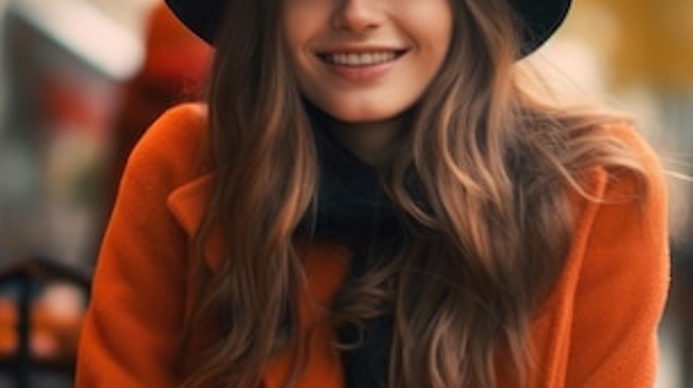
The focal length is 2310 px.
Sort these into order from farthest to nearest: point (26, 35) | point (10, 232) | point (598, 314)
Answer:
point (26, 35) → point (10, 232) → point (598, 314)

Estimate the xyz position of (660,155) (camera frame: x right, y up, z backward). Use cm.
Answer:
(45, 6, -332)

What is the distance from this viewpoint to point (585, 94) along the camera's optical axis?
11.1ft

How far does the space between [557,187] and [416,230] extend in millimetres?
198

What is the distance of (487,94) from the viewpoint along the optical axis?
10.4 ft

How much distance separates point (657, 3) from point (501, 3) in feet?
84.8

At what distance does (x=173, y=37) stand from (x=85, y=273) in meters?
2.68

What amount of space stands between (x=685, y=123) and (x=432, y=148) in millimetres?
46628

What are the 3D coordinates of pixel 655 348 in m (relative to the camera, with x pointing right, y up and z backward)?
(0.41, -0.21, -3.09)

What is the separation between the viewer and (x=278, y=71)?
10.4 ft

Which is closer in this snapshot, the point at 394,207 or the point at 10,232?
the point at 394,207

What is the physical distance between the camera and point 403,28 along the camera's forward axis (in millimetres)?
3109

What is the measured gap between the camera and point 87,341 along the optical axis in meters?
3.17

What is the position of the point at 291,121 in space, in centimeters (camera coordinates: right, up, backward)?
(-7, 10, -317)

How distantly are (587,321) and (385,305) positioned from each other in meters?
0.27

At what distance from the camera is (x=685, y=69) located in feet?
98.8

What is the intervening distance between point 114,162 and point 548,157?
450 centimetres

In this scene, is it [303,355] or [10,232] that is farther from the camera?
[10,232]

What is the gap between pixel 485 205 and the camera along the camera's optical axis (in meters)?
3.09

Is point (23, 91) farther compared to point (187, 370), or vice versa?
point (23, 91)

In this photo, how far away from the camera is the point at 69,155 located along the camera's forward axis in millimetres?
28015

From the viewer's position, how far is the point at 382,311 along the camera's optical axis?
10.1 ft

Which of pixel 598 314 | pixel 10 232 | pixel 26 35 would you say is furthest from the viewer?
pixel 26 35
